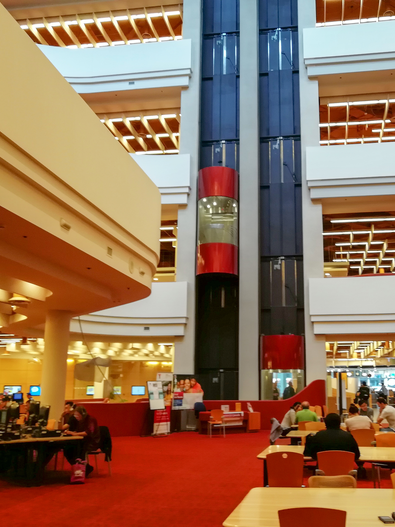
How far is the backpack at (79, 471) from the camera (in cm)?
916.1
